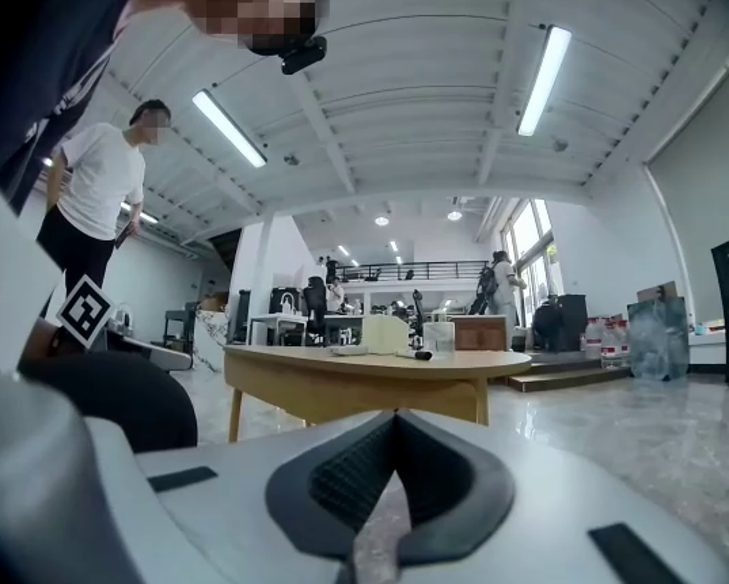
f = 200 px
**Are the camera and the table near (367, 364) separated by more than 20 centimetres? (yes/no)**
Yes

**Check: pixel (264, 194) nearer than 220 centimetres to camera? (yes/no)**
No

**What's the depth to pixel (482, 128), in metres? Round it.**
I'd estimate 1.87 metres.

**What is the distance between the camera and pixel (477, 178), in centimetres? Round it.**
Somewhere near 263 centimetres.

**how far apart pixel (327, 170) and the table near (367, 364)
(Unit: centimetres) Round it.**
Around 334 centimetres, point to point.

